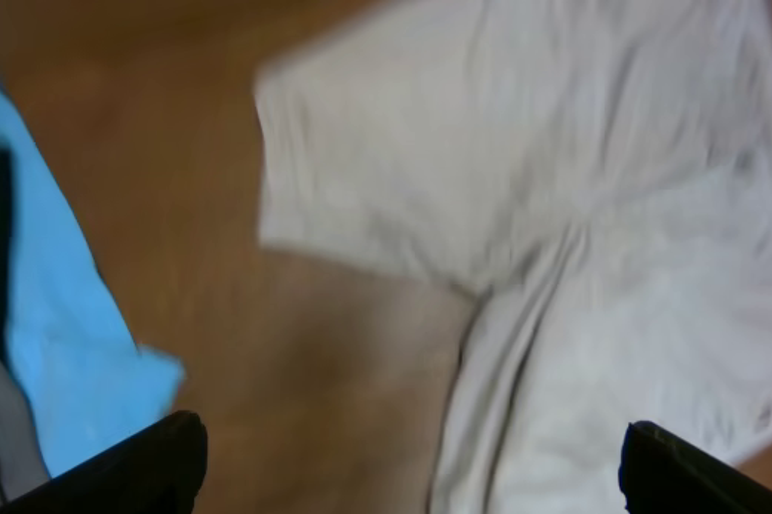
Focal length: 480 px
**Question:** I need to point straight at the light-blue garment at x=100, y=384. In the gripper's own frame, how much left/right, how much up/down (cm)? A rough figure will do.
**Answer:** left by 27 cm; down by 20 cm

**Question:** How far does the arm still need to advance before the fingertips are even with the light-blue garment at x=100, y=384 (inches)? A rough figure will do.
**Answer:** about 10 in

